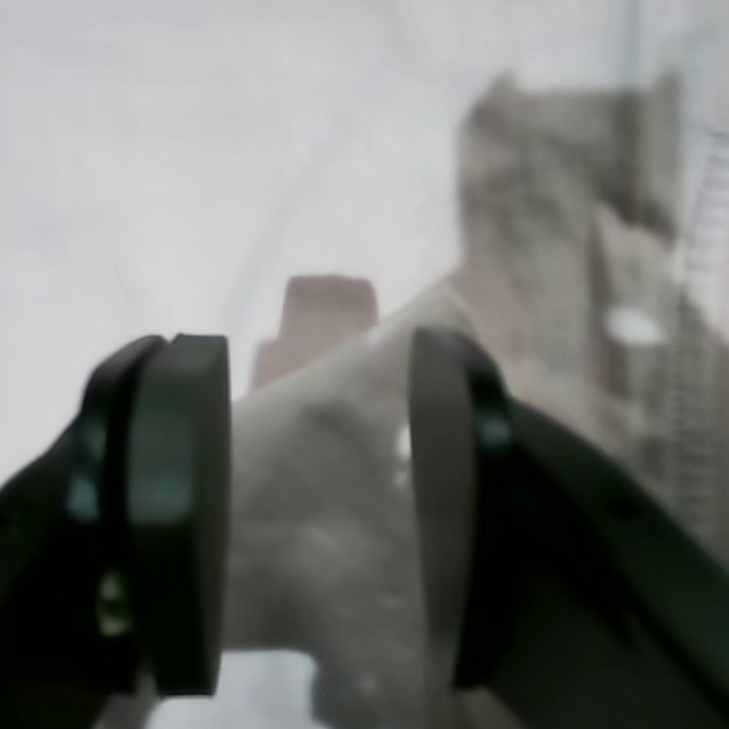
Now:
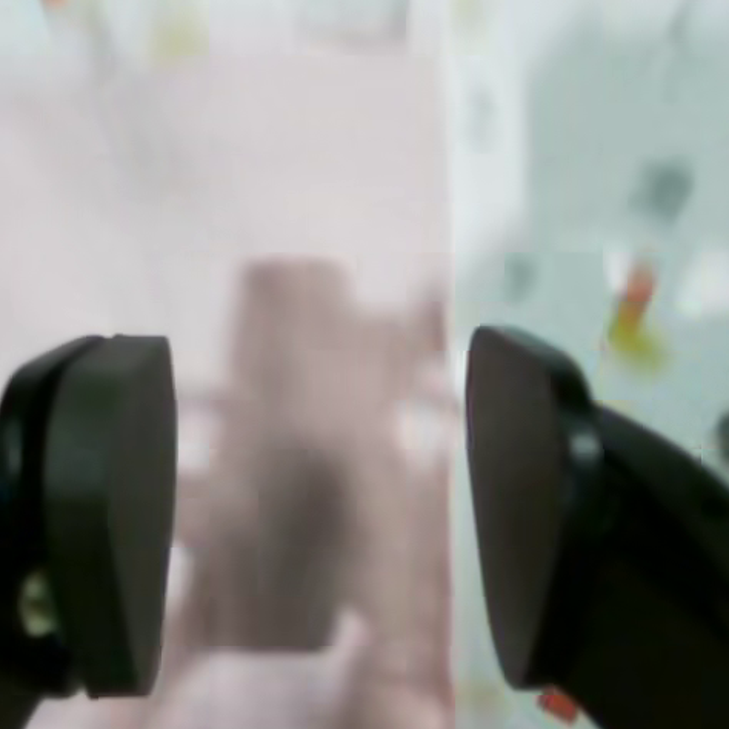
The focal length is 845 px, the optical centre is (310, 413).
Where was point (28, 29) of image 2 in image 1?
out of view
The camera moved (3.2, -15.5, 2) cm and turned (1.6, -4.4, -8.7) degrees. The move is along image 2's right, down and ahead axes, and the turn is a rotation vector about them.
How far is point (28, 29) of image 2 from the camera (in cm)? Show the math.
In image 1: out of view, so can't triangulate
Depth by eye: about 19.7 cm
